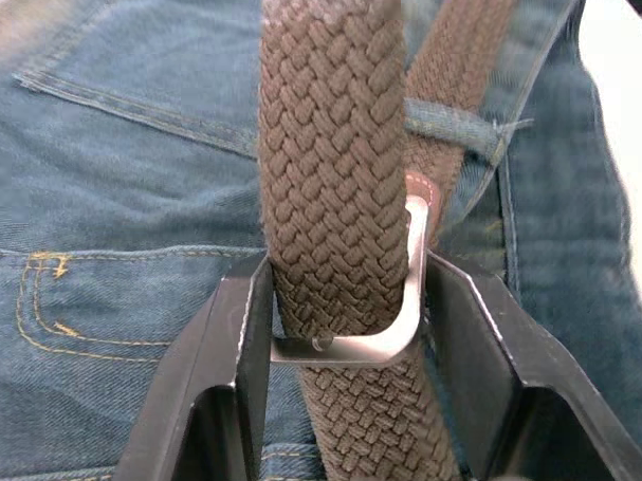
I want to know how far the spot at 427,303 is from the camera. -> 9.5 cm.
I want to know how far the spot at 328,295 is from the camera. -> 8.7 cm.
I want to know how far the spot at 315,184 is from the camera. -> 8.2 cm.
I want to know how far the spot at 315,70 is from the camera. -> 7.9 cm.
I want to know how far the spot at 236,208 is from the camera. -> 16.8 cm.
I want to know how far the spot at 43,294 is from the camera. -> 15.1 cm.
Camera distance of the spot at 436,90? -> 16.5 cm.
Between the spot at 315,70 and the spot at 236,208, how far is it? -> 9.7 cm.
